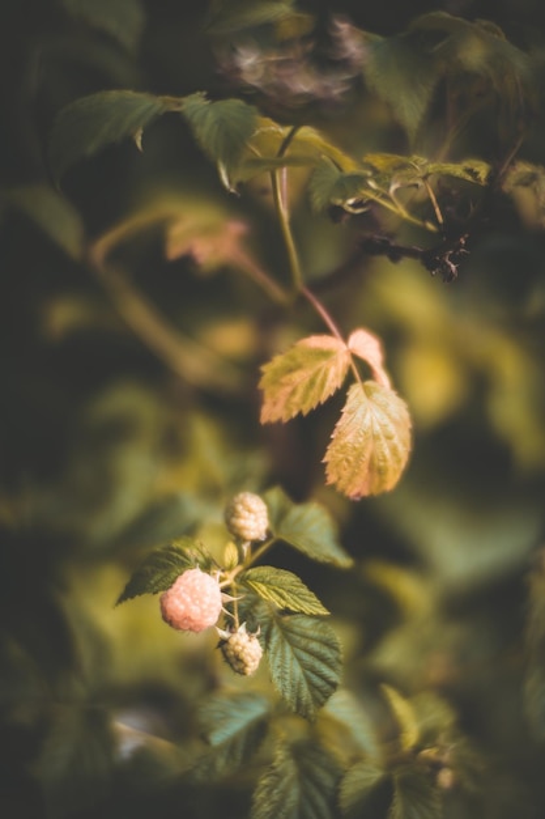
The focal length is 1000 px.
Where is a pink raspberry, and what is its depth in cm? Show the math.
Pixel: (192, 602)
Edge pixels: (171, 626), (213, 577)
Size in pixels = sqrt((213 - 171)^2 + (626 - 577)^2) = 65 px
Real size: about 1.6 cm
Distance from the camera = focal length * real size / size in pixels = 1000 * 1.6 / 65 = 24.6 cm
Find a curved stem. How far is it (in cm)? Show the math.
Pixel: (286, 230)
Edge pixels: (273, 170), (299, 291)
Size in pixels = sqrt((299 - 273)^2 + (291 - 170)^2) = 124 px
Real size: about 3.9 cm
Distance from the camera = focal length * real size / size in pixels = 1000 * 3.9 / 124 = 31.5 cm
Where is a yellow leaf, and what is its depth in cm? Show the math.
Pixel: (369, 441)
Edge pixels: (354, 499), (382, 385)
Size in pixels = sqrt((382 - 354)^2 + (499 - 385)^2) = 117 px
Real size: about 3.3 cm
Distance from the camera = focal length * real size / size in pixels = 1000 * 3.3 / 117 = 28.2 cm
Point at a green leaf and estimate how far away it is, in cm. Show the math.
Pixel: (102, 124)
Edge pixels: (50, 148), (181, 100)
Size in pixels = sqrt((181 - 50)^2 + (148 - 100)^2) = 140 px
Real size: about 3.8 cm
Distance from the camera = focal length * real size / size in pixels = 1000 * 3.8 / 140 = 27.1 cm
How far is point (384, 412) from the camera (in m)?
0.28
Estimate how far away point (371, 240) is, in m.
0.30
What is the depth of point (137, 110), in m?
0.27
